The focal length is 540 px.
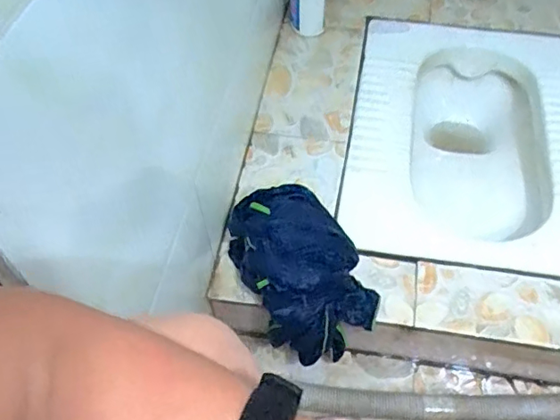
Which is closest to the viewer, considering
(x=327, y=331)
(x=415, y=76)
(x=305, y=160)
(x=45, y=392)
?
(x=45, y=392)

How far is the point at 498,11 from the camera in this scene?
1.056m

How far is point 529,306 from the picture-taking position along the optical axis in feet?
2.191

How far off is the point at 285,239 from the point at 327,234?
55 millimetres

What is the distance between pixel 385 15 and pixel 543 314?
638mm

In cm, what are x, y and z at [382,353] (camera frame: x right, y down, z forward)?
(14.1, 19.8, 73.6)

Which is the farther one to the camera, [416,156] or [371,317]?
[416,156]

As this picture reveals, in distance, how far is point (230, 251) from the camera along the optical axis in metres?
0.719

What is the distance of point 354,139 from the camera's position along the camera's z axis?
2.818 feet

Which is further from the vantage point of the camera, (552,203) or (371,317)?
(552,203)

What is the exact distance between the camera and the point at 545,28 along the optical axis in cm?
101.6

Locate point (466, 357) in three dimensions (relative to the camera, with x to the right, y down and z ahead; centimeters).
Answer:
(25.6, 20.2, 72.7)

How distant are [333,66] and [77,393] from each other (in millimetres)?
831

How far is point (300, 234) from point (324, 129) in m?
0.283

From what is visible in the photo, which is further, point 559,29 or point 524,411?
point 559,29

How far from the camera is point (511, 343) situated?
0.652m

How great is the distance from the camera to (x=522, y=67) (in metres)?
0.979

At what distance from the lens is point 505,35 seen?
3.331 ft

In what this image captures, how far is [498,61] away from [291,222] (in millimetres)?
600

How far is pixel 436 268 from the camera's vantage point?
70.5 cm

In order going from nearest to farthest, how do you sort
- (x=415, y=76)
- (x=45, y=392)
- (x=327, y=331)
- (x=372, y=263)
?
(x=45, y=392) → (x=327, y=331) → (x=372, y=263) → (x=415, y=76)

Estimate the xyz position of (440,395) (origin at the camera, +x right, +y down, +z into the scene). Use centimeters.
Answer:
(20.8, 24.1, 69.2)
